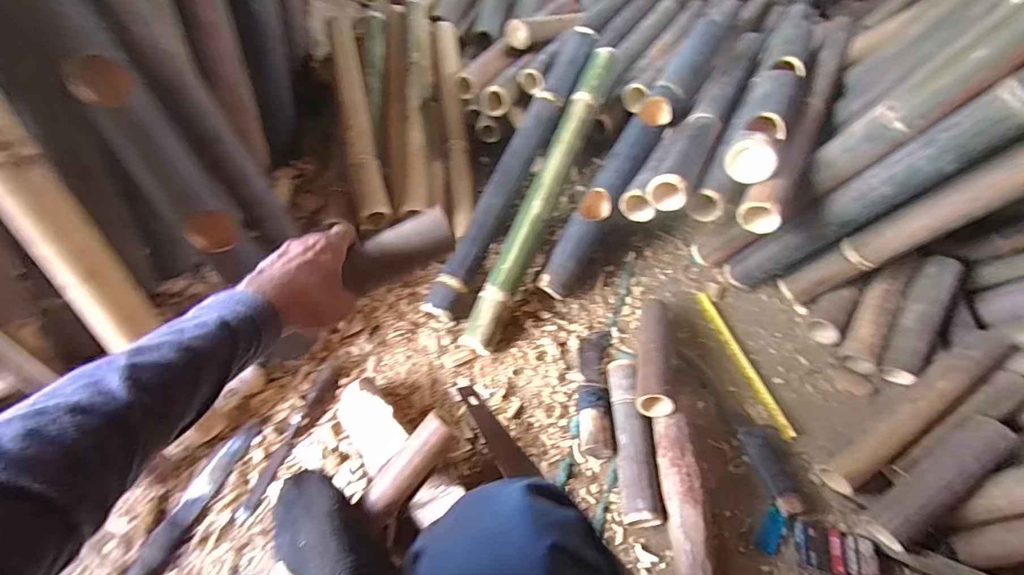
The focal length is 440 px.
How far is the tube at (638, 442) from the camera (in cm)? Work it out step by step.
Endpoints: (626, 359), (644, 526)
Real size ≈ 26.5 cm
Size in the image = sqrt((644 - 626)^2 + (526 - 359)^2) = 168 px
Depth = focal length * real size / size in the image = 440 * 26.5 / 168 = 69.4 cm
